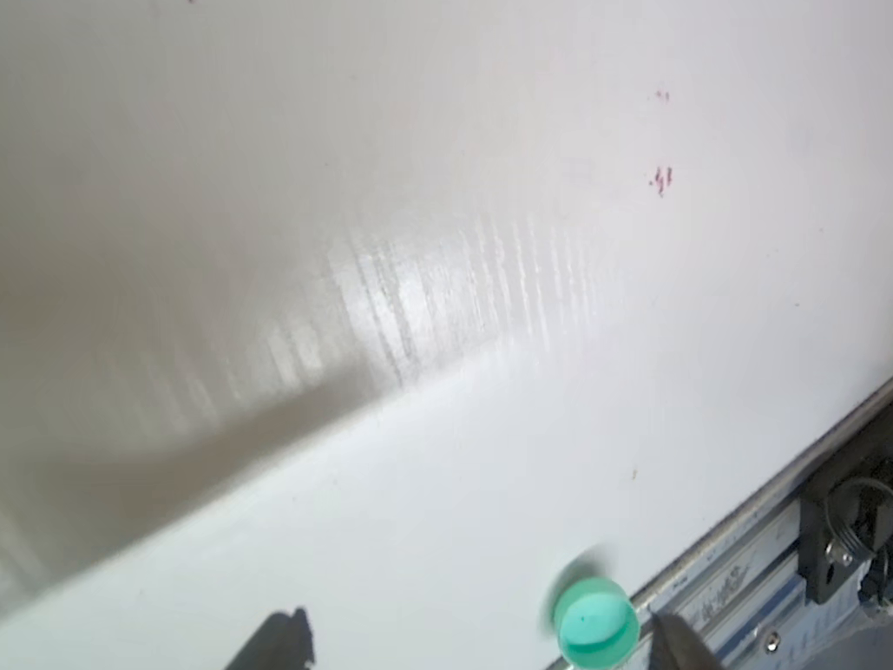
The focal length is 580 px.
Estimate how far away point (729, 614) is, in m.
0.25
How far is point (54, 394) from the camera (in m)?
0.10
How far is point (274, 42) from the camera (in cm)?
10.0
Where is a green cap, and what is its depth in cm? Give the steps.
Position in the image: (598, 629)
Edges: (581, 580), (610, 667)
Span in the image = sqrt((610 - 581)**2 + (667 - 580)**2) = 92 px
Physical span ~ 3.0 cm
Depth = focal length * physical span / span in the image = 580 * 3.0 / 92 = 18.9 cm
